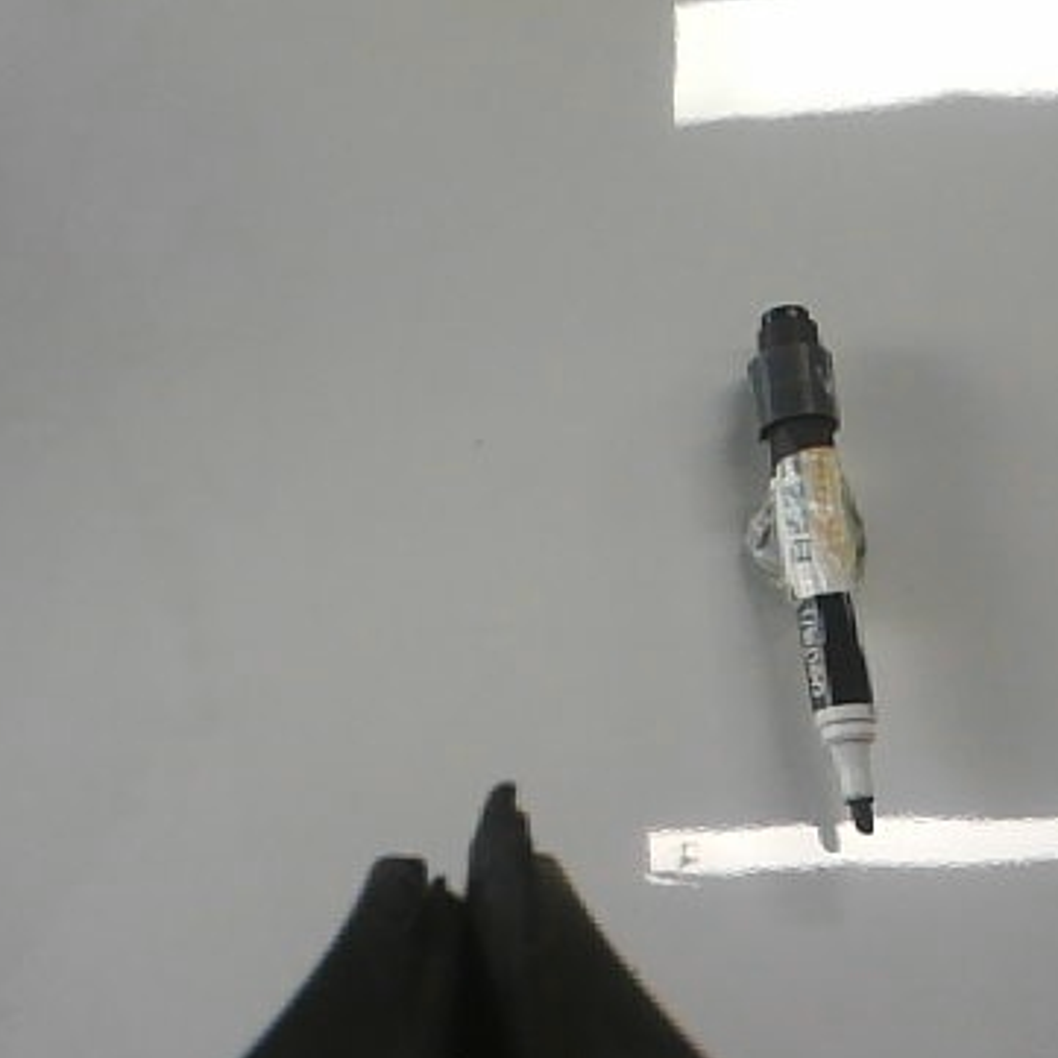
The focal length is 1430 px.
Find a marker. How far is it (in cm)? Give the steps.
Pixel: (792, 373)
Endpoints: (786, 305), (857, 828)
Size in pixels = sqrt((857 - 786)**2 + (828 - 305)**2) = 528 px
True size ~ 13.2 cm
Distance = focal length * true size / size in pixels = 1430 * 13.2 / 528 = 35.8 cm
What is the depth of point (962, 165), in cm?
40.8
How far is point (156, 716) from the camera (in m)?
0.384
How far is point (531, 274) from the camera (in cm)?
40.9
